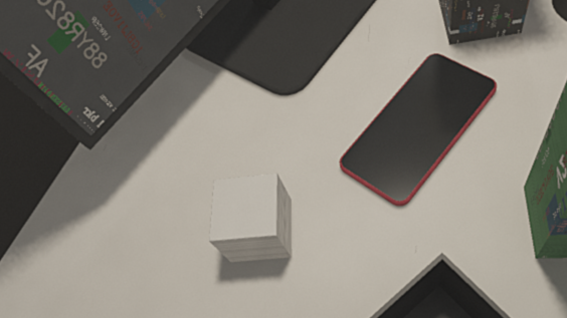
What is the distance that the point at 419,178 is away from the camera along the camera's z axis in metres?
0.425

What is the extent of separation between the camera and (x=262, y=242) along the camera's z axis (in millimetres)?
395

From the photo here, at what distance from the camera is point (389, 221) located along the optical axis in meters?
0.421

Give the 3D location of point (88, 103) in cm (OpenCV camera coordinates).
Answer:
(-15.2, -4.3, 41.5)

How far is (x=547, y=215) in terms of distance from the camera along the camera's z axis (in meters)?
0.339

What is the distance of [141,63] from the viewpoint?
17.26 inches

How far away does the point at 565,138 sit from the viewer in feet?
0.962

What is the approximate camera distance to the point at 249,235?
387 mm

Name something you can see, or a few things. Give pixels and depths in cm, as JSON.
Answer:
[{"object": "monitor", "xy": [137, 1], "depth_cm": 40.8}, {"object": "cube", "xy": [251, 218], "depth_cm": 39.3}, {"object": "phone", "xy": [417, 128], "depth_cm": 44.8}]

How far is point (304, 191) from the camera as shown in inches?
17.88

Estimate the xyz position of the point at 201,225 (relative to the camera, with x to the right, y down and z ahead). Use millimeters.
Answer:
(-73, 60, 462)
